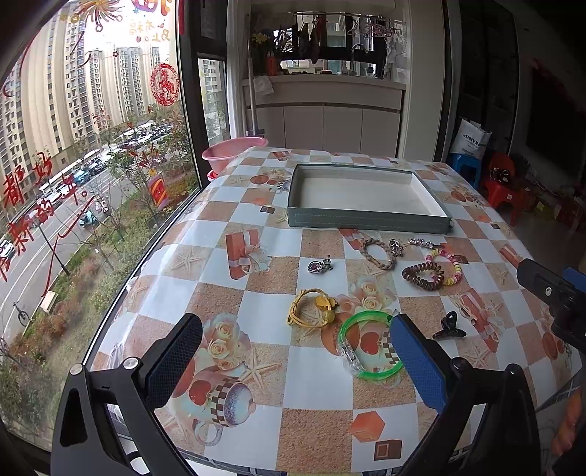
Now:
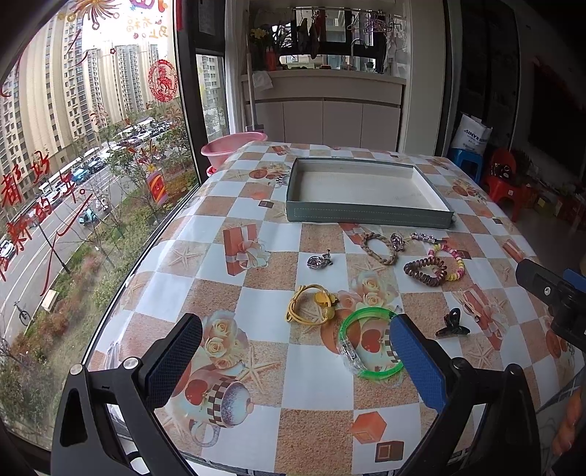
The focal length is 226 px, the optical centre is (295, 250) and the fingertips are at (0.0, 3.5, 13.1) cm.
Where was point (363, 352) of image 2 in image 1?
[362, 353]
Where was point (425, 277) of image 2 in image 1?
[422, 282]
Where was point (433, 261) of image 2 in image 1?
[431, 266]
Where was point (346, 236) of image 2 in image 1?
[346, 242]
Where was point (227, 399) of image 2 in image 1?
[230, 399]
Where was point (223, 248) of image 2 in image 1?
[225, 253]
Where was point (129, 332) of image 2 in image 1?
[133, 334]
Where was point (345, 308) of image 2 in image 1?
[345, 311]
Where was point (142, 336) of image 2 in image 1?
[145, 338]
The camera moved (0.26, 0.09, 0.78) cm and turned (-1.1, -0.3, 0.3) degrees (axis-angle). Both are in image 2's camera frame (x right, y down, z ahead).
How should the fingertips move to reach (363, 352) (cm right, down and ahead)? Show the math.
Same point in image 1: (362, 353)
Lens distortion: too large to triangulate
Depth by eye ≈ 20.0 cm
Right of the camera ≈ 6.7 cm
Down from the camera ≈ 10.0 cm
Offset = (right, down, depth) − fingertips = (6.7, 10.0, 20.0) − (0.0, 3.5, 13.1) = (6.7, 6.5, 6.9) cm
Would closing now pinch that exact spot? no
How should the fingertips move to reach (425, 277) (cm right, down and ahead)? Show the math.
Same point in image 1: (422, 282)
Lens distortion: too large to triangulate
Depth by eye ≈ 24.7 cm
Right of the camera ≈ 16.2 cm
Down from the camera ≈ 3.4 cm
Offset = (right, down, depth) − fingertips = (16.2, 3.4, 24.7) − (0.0, 3.5, 13.1) = (16.2, -0.1, 11.6) cm
Would closing now pinch that exact spot? no
